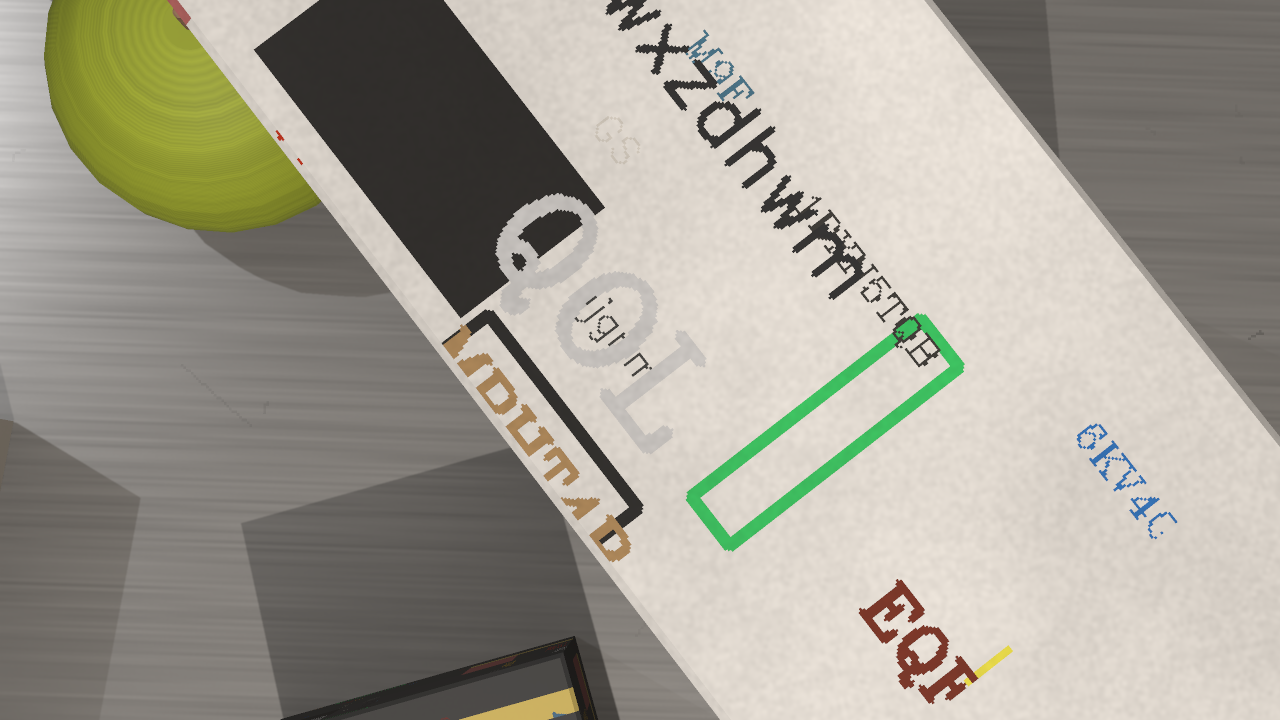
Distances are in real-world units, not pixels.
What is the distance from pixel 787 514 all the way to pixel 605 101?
0.042 m

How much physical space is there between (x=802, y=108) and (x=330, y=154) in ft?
0.144

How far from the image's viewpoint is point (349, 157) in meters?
0.210

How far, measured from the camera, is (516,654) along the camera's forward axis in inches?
18.76

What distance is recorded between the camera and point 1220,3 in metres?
0.502

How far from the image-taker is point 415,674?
491 millimetres

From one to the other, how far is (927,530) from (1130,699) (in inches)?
0.94

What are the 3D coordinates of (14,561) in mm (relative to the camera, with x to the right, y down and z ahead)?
(-136, 44, 493)

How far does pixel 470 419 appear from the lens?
0.495 meters

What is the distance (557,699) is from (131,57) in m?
0.148

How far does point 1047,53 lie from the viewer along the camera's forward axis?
501 mm

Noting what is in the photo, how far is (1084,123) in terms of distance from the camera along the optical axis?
1.639 feet

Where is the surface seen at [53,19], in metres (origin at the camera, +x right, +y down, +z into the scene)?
(-0.117, -0.068, 0.451)

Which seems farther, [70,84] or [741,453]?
[70,84]

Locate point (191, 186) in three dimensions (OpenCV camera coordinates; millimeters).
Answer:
(-88, -34, 446)

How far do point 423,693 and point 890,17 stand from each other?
23.7 cm

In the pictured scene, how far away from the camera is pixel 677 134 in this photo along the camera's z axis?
0.690 feet

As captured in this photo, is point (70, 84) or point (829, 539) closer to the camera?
point (829, 539)

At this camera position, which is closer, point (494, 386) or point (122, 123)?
point (494, 386)

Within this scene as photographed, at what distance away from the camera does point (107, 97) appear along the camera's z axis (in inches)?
17.32

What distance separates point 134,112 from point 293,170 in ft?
0.107
